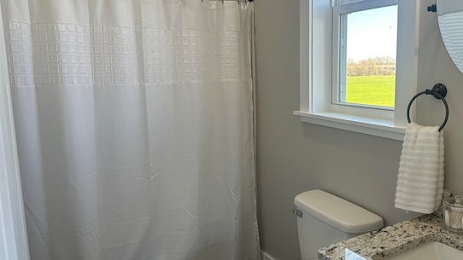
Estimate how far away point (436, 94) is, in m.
1.304
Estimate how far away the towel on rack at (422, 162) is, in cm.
128.8
